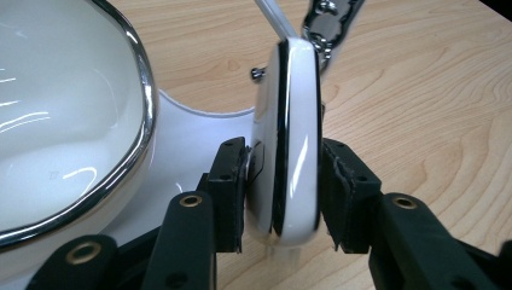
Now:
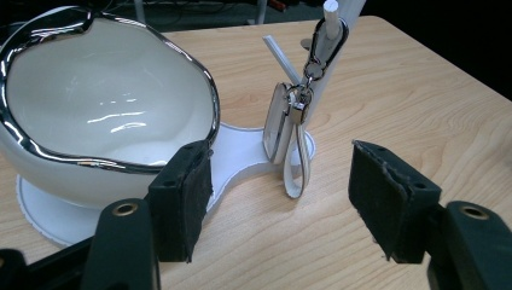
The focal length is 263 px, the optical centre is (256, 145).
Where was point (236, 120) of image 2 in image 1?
[207, 98]
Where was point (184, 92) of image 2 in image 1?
[104, 64]
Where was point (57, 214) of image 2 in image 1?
out of view
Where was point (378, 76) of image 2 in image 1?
[401, 30]
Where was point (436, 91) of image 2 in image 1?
[475, 48]
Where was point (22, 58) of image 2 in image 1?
out of view
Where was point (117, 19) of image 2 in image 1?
out of view
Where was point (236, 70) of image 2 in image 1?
[209, 25]
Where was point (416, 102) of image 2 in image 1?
[450, 64]
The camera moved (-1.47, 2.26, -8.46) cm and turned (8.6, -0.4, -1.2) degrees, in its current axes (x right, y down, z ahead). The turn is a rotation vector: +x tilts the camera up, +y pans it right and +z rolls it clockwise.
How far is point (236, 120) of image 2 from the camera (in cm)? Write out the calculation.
In image 1: (207, 98)
Lens distortion: small
Without the rotation = (207, 98) rotated by (-8.6, 0.4, 1.2) degrees = (210, 137)
Disparity in x = 210 − 236 = -26 px
Pixels from centre = 210 − 256 = -46 px
Depth = (focal length × move right − pixels from centre × move ahead) ÷ disparity = (263 × (-1.47) − (-46) × (-8.46)) ÷ (-26) = (-386.61 − 389.16) ÷ (-26) = -775.77 ÷ (-26) = 29.8 cm
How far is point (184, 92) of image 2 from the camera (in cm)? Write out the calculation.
In image 1: (104, 64)
Lens distortion: small
Without the rotation = (104, 64) rotated by (-8.6, 0.4, 1.2) degrees = (113, 103)
Disparity in x = 113 − 184 = -71 px
Pixels from centre = 113 − 256 = -143 px
Depth = (focal length × move right − pixels from centre × move ahead) ÷ disparity = (263 × (-1.47) − (-143) × (-8.46)) ÷ (-71) = (-386.61 − 1209.78) ÷ (-71) = -1596.39 ÷ (-71) = 22.5 cm
